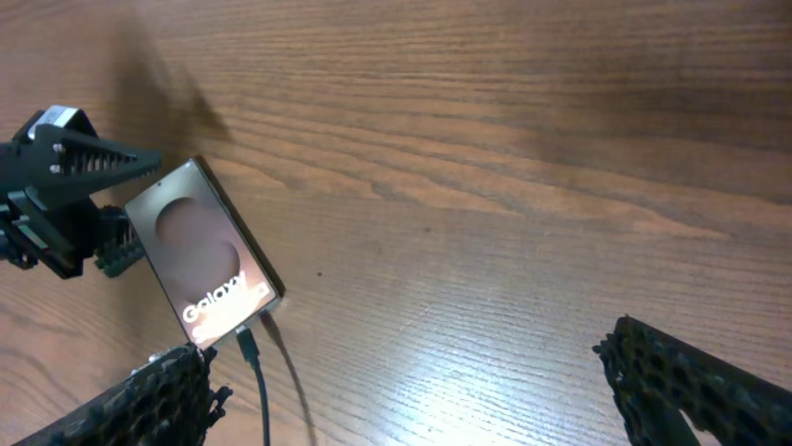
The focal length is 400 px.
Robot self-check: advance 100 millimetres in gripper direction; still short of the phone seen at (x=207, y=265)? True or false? True
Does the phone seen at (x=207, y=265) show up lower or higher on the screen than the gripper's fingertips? The phone seen at (x=207, y=265) is higher in the picture.
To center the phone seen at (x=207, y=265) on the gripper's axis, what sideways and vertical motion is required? It's 16.0 centimetres left and 10.5 centimetres down.
